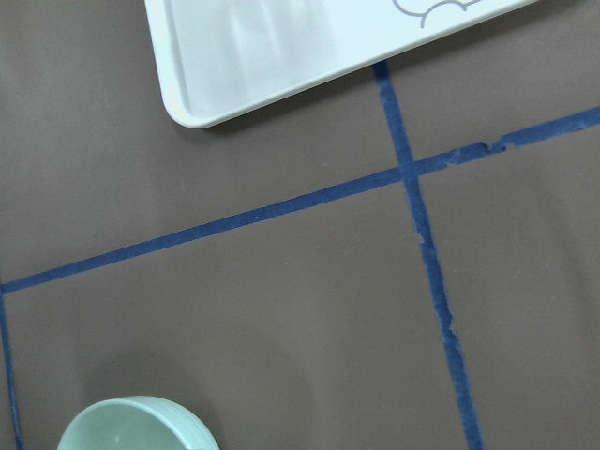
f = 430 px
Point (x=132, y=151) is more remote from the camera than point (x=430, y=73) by 8.6 cm.
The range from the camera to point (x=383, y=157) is 29.2 cm.
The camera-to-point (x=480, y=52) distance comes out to 27.2 cm.
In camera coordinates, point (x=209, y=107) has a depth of 33.8 cm.
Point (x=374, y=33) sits 29.4 cm from the camera.
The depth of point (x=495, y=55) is 26.9 cm.
